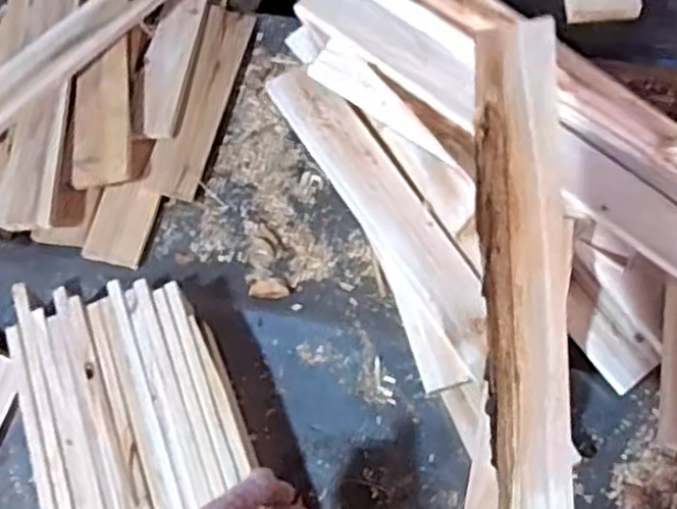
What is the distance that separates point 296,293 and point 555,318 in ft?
1.40

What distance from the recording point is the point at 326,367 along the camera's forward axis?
80.9cm

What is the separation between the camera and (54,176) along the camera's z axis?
0.92 meters

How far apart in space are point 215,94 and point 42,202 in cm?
27.4

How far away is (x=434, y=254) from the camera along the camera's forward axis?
2.529ft

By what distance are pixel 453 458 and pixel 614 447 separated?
6.75 inches

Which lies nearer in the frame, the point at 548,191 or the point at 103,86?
the point at 548,191

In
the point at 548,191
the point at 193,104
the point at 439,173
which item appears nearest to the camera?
the point at 548,191

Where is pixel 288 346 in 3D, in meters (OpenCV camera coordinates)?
(-0.058, 0.108, 0.832)

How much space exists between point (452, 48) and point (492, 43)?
158 mm

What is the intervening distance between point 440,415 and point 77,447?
0.38 m

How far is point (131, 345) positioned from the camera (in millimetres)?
790

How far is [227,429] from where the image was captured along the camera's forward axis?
737 mm

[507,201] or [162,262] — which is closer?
[507,201]

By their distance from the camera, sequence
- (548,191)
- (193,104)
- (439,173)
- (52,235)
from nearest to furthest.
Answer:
1. (548,191)
2. (439,173)
3. (52,235)
4. (193,104)

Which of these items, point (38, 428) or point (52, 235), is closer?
point (38, 428)

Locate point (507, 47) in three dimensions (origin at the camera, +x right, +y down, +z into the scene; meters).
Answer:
(0.143, -0.174, 0.599)

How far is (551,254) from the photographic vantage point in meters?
0.52

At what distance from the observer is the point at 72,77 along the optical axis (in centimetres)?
97.4

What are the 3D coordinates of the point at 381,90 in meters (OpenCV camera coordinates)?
(0.050, -0.182, 0.806)

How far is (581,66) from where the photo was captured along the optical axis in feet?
2.44

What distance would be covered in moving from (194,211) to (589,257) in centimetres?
50.2

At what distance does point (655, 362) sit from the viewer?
2.374ft
